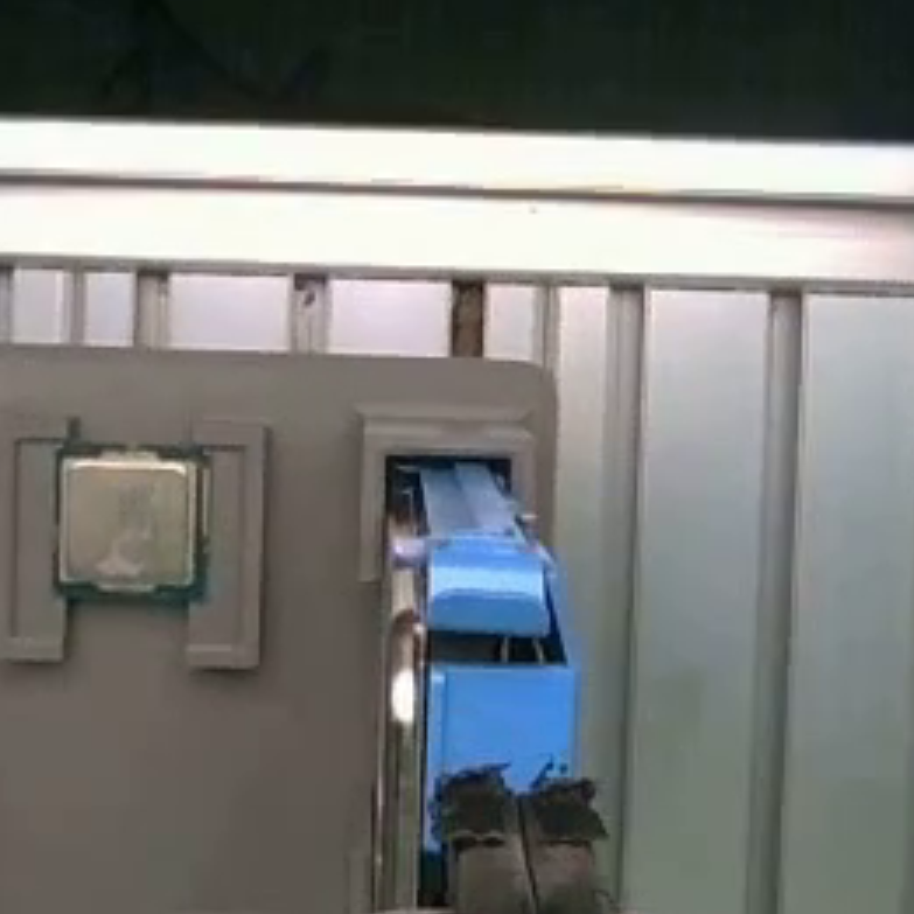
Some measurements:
Before I do anything, I need to know how wide the processor chip is. [m]
The processor chip: about 0.03 metres.
